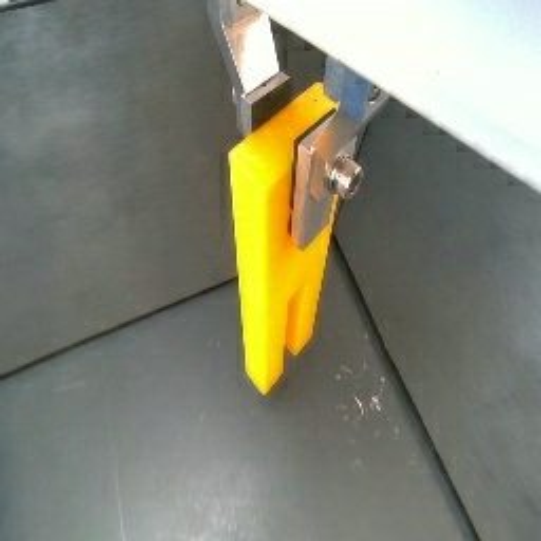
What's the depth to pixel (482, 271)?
Roughly 0.261 m from the viewpoint.
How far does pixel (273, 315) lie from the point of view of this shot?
Approximately 0.185 m.
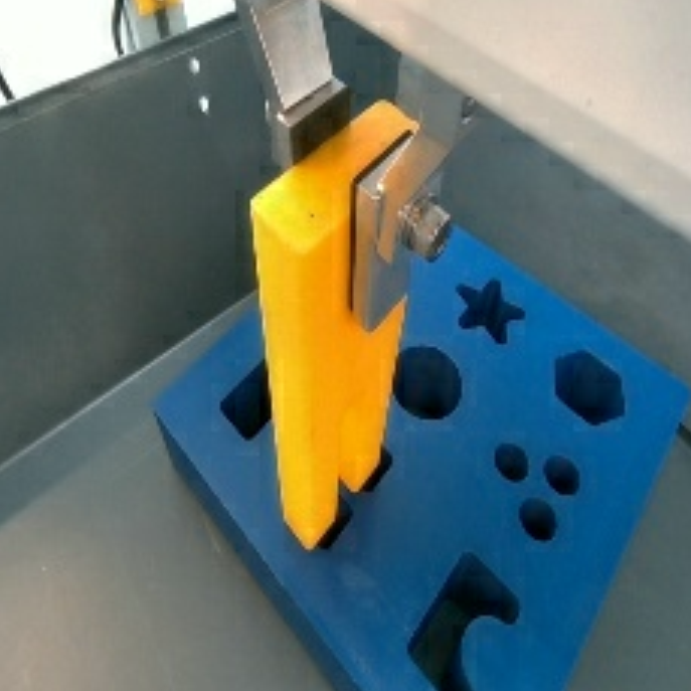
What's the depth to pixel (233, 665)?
Roughly 0.246 m from the viewpoint.
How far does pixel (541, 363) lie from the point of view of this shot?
Approximately 0.293 m.
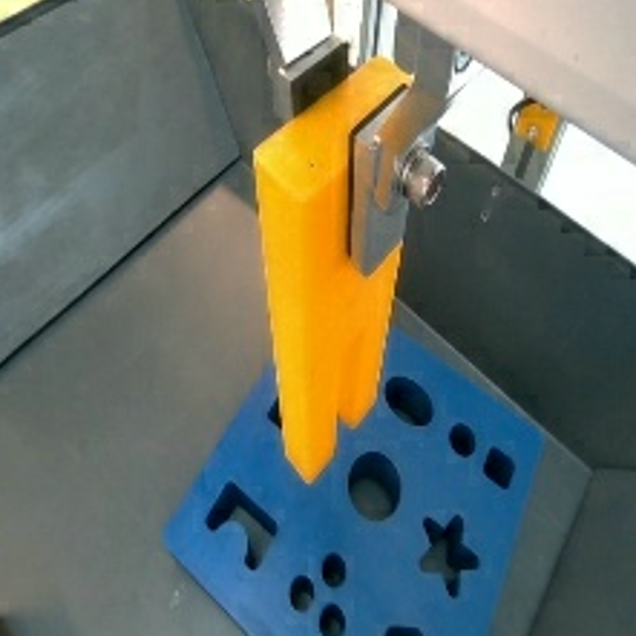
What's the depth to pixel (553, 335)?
Roughly 0.398 m from the viewpoint.
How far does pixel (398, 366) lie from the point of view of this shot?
Approximately 0.409 m.
